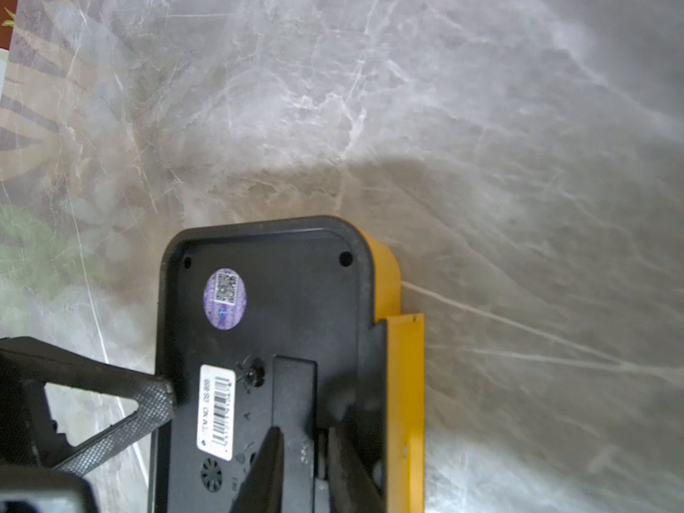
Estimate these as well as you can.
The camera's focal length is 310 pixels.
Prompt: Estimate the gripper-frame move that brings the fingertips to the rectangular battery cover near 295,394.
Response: 0.3 centimetres to the left; 0.7 centimetres up; 1.2 centimetres forward.

